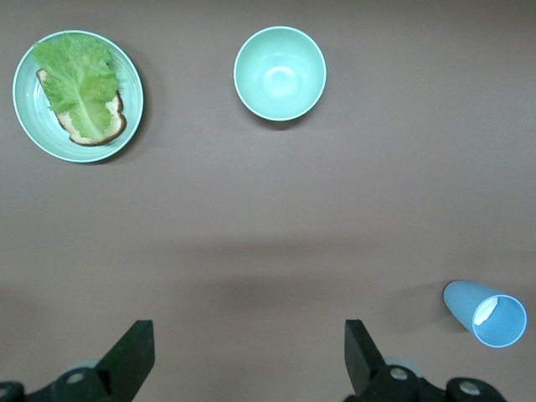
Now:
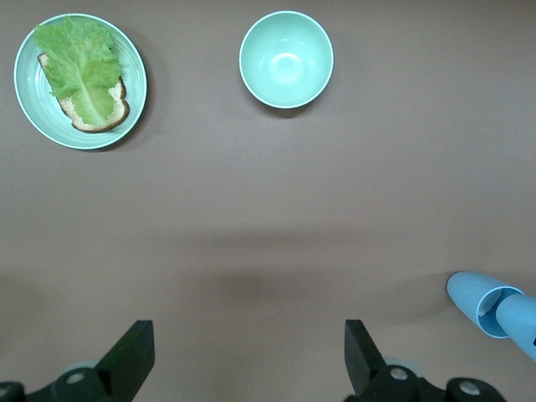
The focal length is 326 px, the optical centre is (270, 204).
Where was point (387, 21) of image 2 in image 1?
[378, 35]
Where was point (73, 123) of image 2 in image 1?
[70, 137]
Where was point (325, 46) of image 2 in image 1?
[318, 59]
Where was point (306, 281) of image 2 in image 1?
[303, 292]
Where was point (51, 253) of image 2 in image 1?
[48, 265]
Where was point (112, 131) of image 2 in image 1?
[109, 144]
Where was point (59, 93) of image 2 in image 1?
[57, 107]
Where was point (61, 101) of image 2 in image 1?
[59, 116]
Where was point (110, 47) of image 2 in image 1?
[107, 62]
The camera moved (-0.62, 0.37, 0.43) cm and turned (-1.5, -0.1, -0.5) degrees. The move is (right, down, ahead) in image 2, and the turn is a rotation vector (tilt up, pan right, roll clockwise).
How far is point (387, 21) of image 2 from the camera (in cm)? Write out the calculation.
In image 1: (378, 35)
Lens distortion: small
Corrected for the turn = (378, 35) rotated by (1.5, 0.1, 0.5) degrees = (382, 25)
Disparity in x = 382 - 387 = -5 px, too small to triangulate
Depth ~ 51.1 cm
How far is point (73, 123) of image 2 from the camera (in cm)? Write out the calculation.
In image 1: (70, 137)
Lens distortion: small
Corrected for the turn = (70, 137) rotated by (1.5, 0.1, 0.5) degrees = (70, 126)
Disparity in x = 70 - 73 = -3 px, too small to triangulate
Depth ~ 50.4 cm
